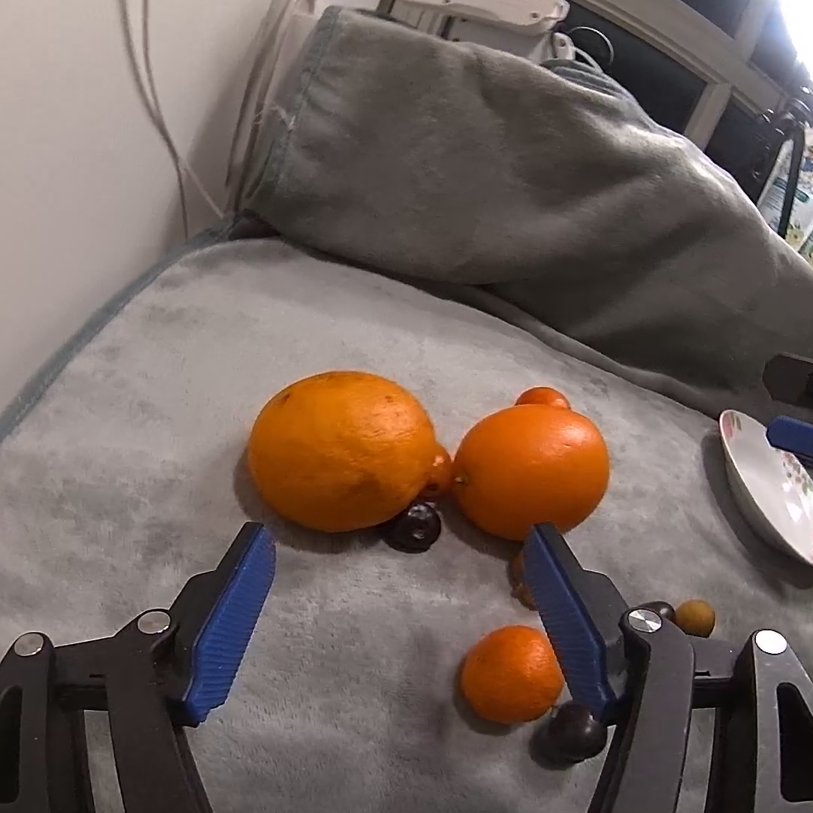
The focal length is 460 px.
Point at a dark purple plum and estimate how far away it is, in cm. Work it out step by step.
Position in the image: (413, 528)
Opposite edges: (391, 548), (439, 514)
Size in pixels = √((439 - 391)² + (548 - 514)²) = 59 px
Actual size ≈ 2.4 cm
Distance from the camera = focal length × actual size / size in pixels = 460 × 2.4 / 59 = 18.7 cm
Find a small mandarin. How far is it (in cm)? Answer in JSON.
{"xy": [511, 673], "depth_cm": 13.0}
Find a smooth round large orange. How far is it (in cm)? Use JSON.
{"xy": [530, 470], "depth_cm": 18.4}
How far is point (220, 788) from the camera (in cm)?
9.5
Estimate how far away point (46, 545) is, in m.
0.127
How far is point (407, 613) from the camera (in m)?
0.165
